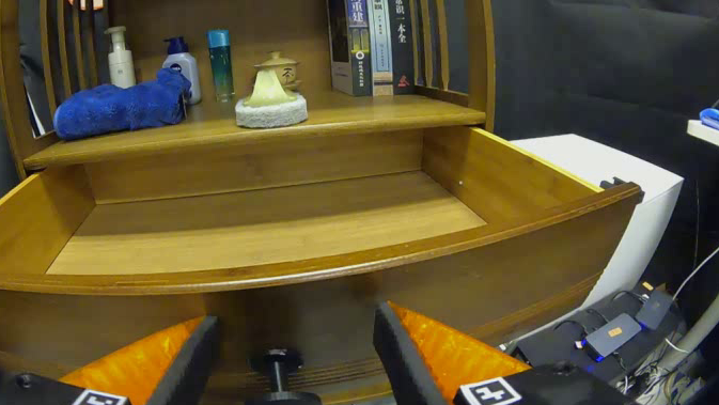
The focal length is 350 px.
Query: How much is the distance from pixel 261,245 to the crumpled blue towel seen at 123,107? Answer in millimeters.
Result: Looks like 249 millimeters.
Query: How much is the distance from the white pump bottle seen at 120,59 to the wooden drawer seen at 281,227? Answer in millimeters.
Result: Looks like 454 millimeters.
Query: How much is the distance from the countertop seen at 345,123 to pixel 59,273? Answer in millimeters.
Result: Looks like 361 millimeters.
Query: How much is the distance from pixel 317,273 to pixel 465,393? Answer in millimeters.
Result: Looks like 76 millimeters.
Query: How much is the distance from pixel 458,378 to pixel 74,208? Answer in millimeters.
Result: Looks like 471 millimeters.
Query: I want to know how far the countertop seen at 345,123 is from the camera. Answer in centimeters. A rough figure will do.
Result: I'd say 35 centimeters.
